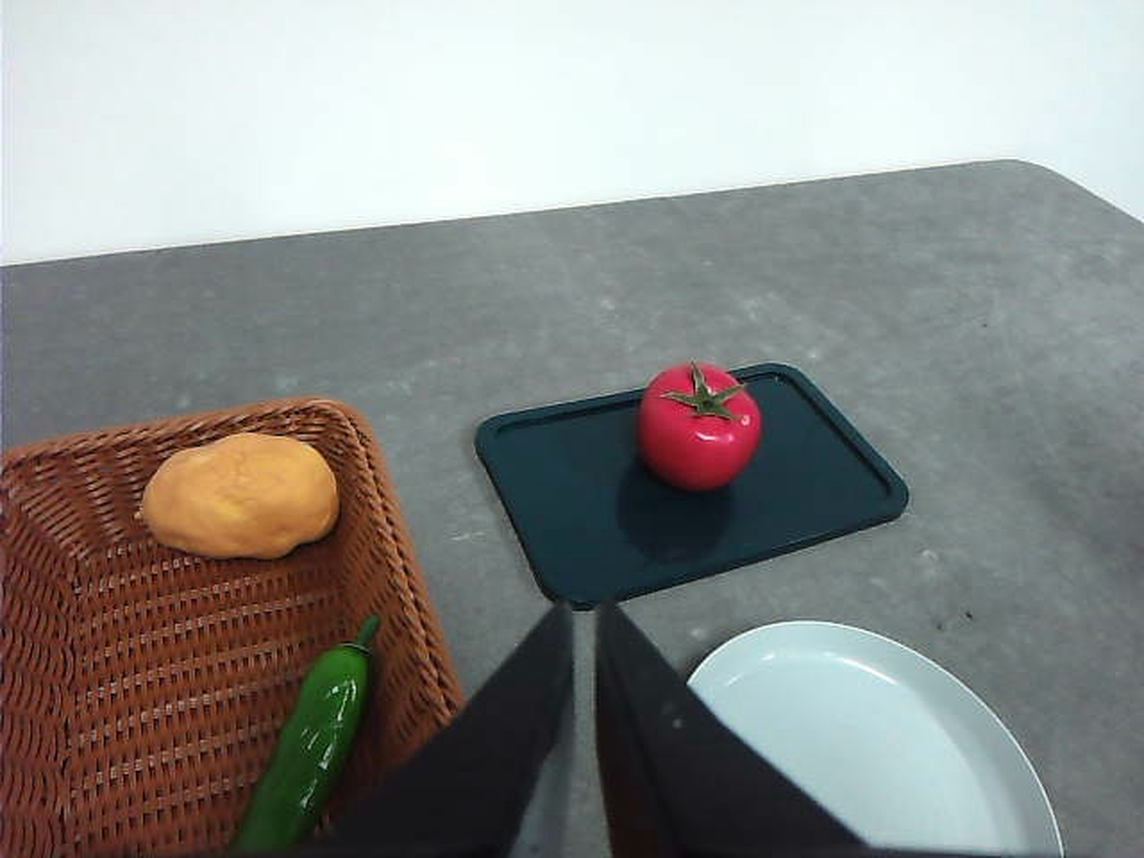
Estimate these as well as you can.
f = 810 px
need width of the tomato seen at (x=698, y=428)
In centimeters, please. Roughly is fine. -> Roughly 8 centimetres.
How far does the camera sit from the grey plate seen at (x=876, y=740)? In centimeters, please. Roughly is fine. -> I'd estimate 42 centimetres.
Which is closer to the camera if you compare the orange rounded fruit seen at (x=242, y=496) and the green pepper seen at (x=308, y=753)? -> The green pepper, it seems.
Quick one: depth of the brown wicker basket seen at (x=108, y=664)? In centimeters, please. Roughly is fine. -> That's 40 centimetres.
